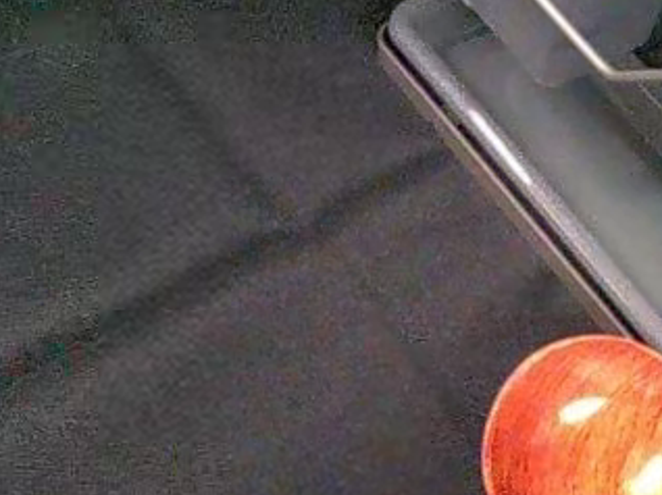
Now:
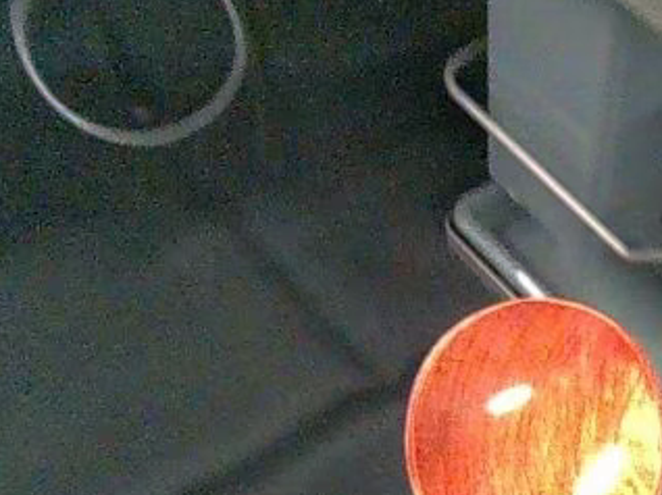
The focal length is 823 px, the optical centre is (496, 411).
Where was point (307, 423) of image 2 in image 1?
[199, 267]
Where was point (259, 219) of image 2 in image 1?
[146, 10]
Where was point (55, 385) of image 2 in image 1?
out of view
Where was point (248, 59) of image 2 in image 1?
out of view
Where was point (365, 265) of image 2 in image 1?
[278, 79]
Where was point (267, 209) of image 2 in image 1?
out of view
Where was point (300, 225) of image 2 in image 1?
[199, 23]
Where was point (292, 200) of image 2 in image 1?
out of view
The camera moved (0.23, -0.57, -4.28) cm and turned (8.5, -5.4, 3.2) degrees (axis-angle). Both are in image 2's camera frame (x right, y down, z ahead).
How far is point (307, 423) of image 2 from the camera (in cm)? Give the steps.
Match in image 1: (199, 267)
Lens distortion: small
With the camera's turn undone = (199, 267) rotated by (-8.5, 5.4, -3.2) degrees = (283, 407)
Shift in x = 283 - 307 = -24 px
Pixels from centre = 283 - 496 = -213 px
Depth = (focal length · move right - pixels from centre · move ahead) / shift = (823 · 0.23 - (-213) · (-4.28)) / (-24) = (189.29 - 911.64) / (-24) = -722.35 / (-24) = 30.1 cm
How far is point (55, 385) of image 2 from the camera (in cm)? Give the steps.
Match in image 1: out of view, so can't triangulate
Estimated depth ≈ 30.6 cm
